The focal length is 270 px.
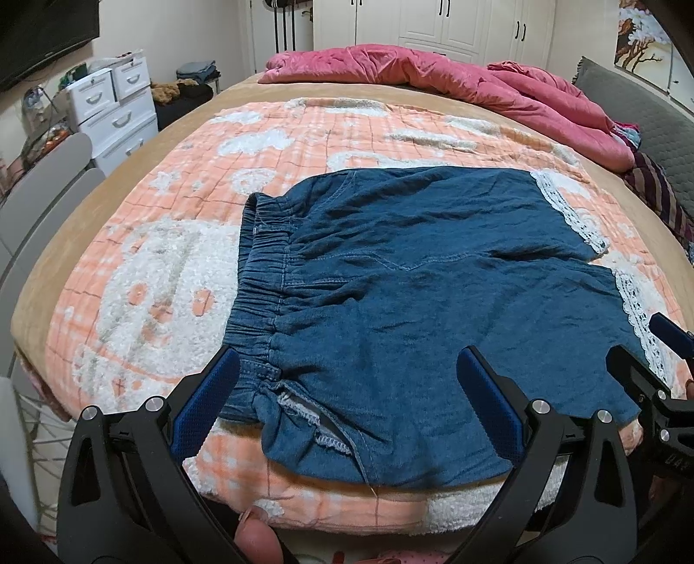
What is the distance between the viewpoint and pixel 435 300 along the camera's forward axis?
8.18 inches

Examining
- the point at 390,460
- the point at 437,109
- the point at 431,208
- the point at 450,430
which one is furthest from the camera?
the point at 437,109

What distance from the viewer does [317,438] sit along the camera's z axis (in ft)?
0.45

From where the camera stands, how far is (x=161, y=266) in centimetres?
22.7

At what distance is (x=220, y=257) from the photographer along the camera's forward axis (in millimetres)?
241

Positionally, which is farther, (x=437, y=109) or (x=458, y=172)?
(x=437, y=109)

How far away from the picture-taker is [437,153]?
411 mm

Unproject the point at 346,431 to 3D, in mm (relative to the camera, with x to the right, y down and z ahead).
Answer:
(0, 87, 134)

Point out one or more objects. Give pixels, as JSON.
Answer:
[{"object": "grey chair", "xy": [39, 204]}]

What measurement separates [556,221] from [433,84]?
2.493 ft

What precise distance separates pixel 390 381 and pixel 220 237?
8.55 inches

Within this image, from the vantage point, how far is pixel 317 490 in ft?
0.44

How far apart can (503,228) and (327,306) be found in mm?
243

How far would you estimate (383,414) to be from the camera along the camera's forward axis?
5.53 inches

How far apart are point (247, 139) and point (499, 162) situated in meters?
0.47

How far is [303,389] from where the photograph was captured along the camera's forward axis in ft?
0.48

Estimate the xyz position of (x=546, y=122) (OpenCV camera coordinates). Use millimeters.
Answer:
(724, -566, 643)

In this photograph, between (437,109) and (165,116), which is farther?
(165,116)
